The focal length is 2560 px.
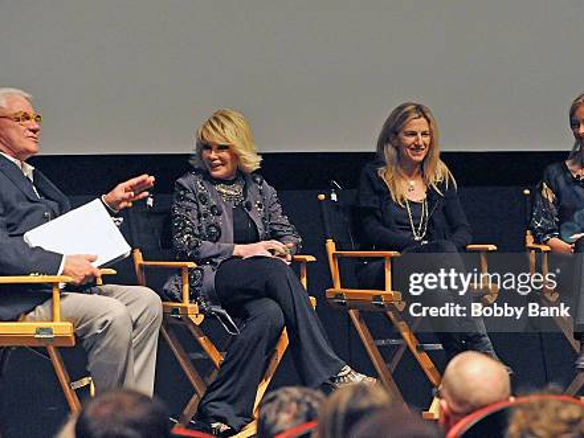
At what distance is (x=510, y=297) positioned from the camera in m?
11.3

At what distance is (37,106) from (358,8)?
1488mm

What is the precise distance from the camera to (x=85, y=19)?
10.8m

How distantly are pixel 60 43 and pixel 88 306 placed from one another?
7.87 ft

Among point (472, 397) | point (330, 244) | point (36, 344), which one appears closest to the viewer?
point (472, 397)

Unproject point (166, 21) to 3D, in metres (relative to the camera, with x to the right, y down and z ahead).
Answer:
(-0.54, -0.85, 10.97)

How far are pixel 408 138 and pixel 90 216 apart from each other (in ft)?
5.97

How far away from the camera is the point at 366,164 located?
10902 mm

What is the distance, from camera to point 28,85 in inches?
424

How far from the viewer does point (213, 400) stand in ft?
29.1

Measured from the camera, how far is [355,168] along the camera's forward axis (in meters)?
11.2

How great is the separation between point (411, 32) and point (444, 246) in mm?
1735

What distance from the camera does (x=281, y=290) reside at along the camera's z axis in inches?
361

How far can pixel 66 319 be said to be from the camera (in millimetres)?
8646

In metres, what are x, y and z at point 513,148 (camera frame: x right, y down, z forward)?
(0.98, -0.31, 11.36)

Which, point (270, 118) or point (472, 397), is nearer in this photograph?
point (472, 397)

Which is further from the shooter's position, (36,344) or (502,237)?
(502,237)

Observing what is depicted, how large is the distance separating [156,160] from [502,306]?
1.68 m

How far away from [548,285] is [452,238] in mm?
439

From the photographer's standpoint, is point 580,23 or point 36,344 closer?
point 36,344

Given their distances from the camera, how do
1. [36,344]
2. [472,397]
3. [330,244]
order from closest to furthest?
[472,397], [36,344], [330,244]

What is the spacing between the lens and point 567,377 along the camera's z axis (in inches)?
450

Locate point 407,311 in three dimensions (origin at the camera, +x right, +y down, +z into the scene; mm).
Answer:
(459, 369, 10185)
